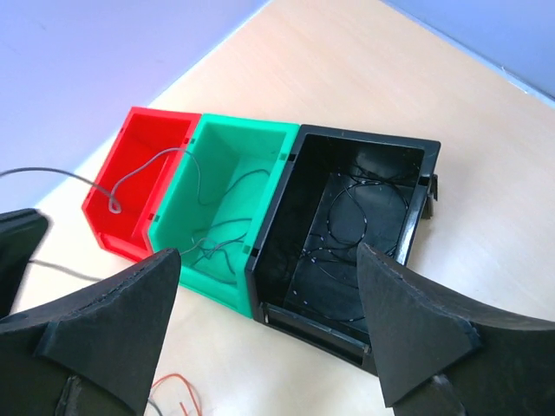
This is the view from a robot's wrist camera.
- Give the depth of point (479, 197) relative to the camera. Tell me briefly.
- Depth: 30.4 centimetres.
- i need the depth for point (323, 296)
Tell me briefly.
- The camera is 32.5 centimetres from point (323, 296).
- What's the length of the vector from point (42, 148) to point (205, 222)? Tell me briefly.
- roughly 31.3 centimetres
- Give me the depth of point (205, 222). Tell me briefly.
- About 39.9 centimetres from the camera.
